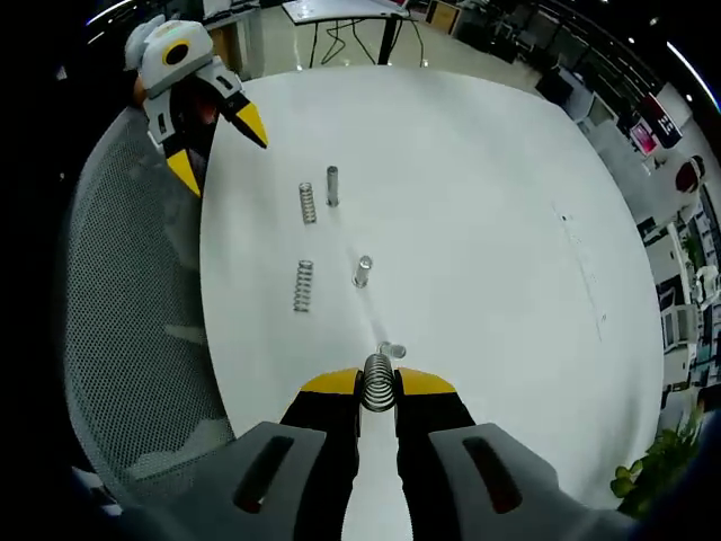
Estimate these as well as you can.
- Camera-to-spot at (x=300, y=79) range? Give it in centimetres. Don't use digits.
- Thirty-eight centimetres
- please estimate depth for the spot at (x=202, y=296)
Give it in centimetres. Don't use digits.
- Twenty-two centimetres
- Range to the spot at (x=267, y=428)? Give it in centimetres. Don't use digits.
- Five centimetres
